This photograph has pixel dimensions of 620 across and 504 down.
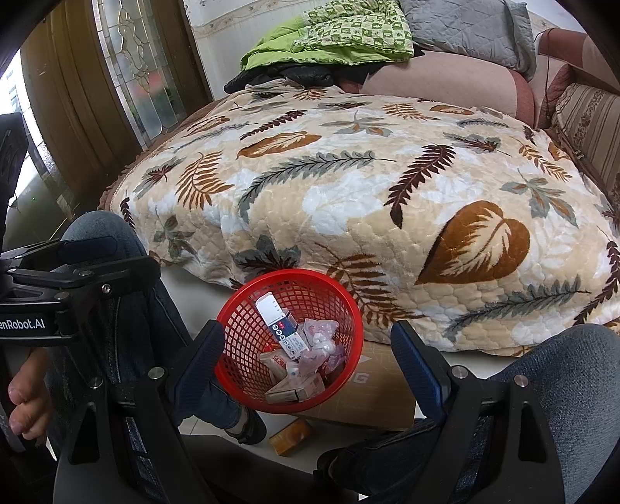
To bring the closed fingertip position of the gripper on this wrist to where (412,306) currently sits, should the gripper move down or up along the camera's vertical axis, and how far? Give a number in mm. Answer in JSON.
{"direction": "down", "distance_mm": 33}

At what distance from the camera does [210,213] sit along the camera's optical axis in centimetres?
36.1

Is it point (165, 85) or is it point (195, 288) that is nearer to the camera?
point (195, 288)

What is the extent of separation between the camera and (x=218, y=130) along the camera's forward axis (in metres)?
0.554

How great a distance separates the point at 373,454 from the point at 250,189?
0.417 m

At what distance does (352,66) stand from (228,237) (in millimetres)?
789

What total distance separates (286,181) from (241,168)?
0.095 metres

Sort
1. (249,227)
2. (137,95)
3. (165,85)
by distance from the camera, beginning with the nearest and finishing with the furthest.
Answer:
(249,227) < (137,95) < (165,85)

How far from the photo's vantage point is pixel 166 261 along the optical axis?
52.6 cm

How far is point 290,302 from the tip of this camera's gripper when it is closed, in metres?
0.270

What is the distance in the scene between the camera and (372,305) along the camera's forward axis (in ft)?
1.147

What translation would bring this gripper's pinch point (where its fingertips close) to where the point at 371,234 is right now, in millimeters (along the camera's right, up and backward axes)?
(72, 64, -143)

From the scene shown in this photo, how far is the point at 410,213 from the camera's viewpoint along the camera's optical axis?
25.8cm

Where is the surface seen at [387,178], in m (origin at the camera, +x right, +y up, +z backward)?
(0.104, 0.105, -0.292)

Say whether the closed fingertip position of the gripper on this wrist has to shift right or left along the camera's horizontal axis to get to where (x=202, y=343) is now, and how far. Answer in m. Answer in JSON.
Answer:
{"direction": "left", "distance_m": 0.045}

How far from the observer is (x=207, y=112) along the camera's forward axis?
770 mm

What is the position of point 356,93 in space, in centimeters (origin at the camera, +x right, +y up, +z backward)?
(18.0, 62.2, -73.2)

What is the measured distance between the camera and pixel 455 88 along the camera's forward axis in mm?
553

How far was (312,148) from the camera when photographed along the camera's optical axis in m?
0.371

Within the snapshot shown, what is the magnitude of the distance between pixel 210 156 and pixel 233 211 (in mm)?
192

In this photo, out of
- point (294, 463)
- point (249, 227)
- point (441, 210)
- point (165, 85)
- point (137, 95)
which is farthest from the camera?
point (165, 85)

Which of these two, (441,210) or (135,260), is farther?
(441,210)

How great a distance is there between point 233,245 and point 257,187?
0.331 ft

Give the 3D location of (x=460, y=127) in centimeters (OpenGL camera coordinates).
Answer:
(35.8, 30.6, -41.4)

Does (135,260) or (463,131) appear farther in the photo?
(463,131)

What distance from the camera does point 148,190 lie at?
0.430 metres

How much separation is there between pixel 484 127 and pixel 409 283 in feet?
1.626
